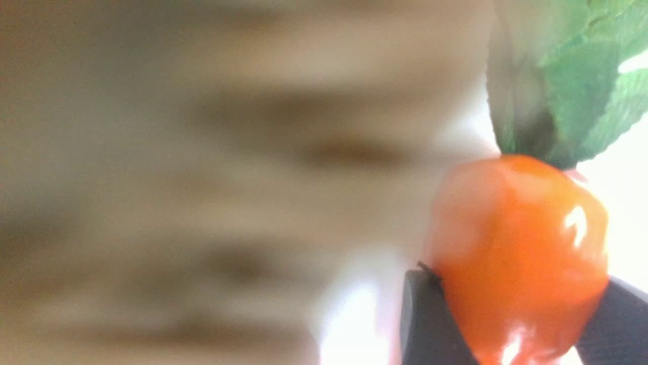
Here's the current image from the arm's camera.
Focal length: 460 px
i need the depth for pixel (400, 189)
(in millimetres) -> around 134 millimetres
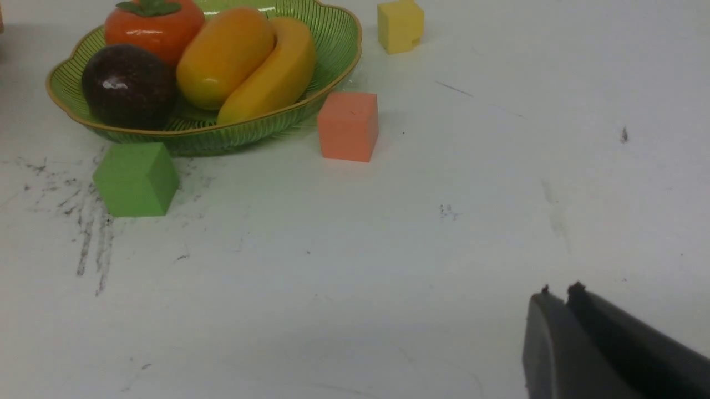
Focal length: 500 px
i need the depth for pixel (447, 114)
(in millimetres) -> around 395 millimetres
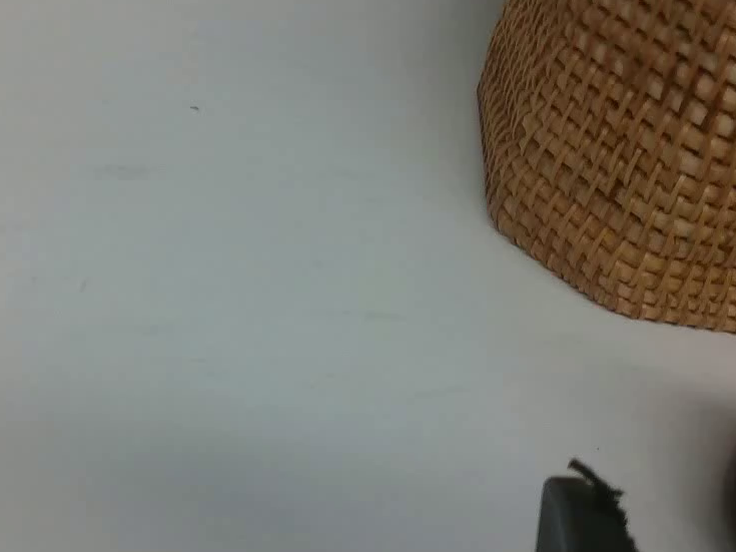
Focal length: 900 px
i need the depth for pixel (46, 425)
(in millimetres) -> around 233 millimetres
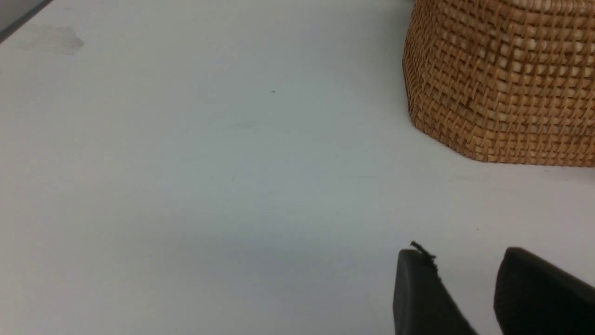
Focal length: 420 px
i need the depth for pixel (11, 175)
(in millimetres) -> around 283 millimetres
